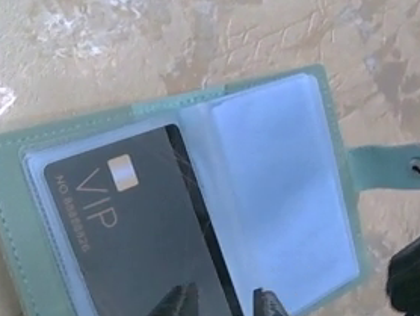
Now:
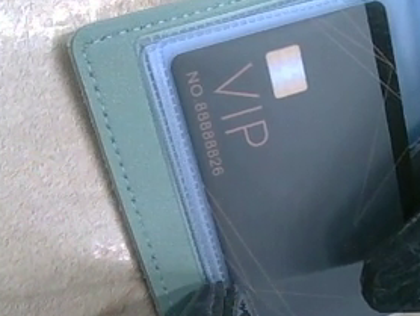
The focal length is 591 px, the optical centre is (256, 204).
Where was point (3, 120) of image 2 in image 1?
out of view
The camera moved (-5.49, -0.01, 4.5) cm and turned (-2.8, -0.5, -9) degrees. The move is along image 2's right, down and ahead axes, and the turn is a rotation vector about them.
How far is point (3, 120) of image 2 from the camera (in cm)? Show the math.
In image 1: out of view, so can't triangulate
Depth by eye: about 12.0 cm
